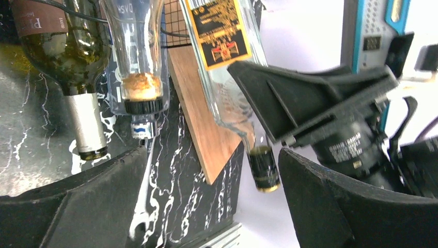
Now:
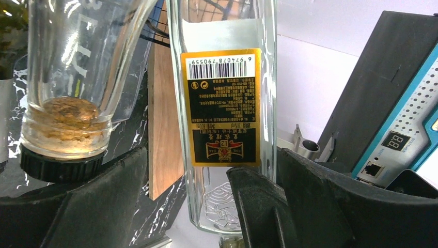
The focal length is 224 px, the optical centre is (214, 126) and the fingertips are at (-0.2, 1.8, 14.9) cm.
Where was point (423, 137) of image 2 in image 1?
[391, 31]
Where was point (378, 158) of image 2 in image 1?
[366, 63]
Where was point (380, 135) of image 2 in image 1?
[358, 44]
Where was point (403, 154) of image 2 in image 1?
[382, 51]
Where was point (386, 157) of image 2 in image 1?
[371, 60]
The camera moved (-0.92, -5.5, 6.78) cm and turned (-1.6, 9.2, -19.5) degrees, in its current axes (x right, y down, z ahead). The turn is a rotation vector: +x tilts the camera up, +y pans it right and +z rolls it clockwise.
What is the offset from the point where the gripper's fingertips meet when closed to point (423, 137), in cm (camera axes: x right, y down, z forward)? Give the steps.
Same point in image 1: (391, 31)
Lens distortion: small
Corrected for the turn = (391, 31) rotated by (1.6, -9.2, 19.5) degrees = (360, 87)
Disparity in x = 360 − 423 = -63 px
Pixels from centre = 360 − 214 = 146 px
Depth = (focal length × move right − pixels from centre × move ahead) ÷ disparity = (224 × (-0.92) − 146 × 6.78) ÷ (-63) = (-206.08 − 989.88) ÷ (-63) = -1195.96 ÷ (-63) = 19.0 cm
Right of the camera ≈ 18.0 cm
Down from the camera ≈ 1.0 cm
From the fingertips = (right, down, depth) − fingertips = (18.0, 1.0, 19.0) − (-0.2, 1.8, 14.9) = (18.2, -0.8, 4.1) cm
Between the fingers? no
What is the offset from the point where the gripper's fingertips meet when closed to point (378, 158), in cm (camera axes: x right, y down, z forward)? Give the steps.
Same point in image 1: (366, 63)
Lens distortion: small
Corrected for the turn = (366, 63) rotated by (1.6, -9.2, 19.5) degrees = (331, 107)
Disparity in y = 107 − 158 = -51 px
Pixels from centre = 107 − 126 = -19 px
Depth = (focal length × move down − pixels from centre × move ahead) ÷ disparity = (224 × (-5.5) − (-19) × 6.78) ÷ (-51) = (-1232 − (-128.82)) ÷ (-51) = -1103.18 ÷ (-51) = 21.6 cm
Right of the camera ≈ 16.0 cm
Down from the camera ≈ 3.2 cm
From the fingertips = (right, down, depth) − fingertips = (16.0, 3.2, 21.6) − (-0.2, 1.8, 14.9) = (16.2, 1.4, 6.7) cm
Between the fingers? no
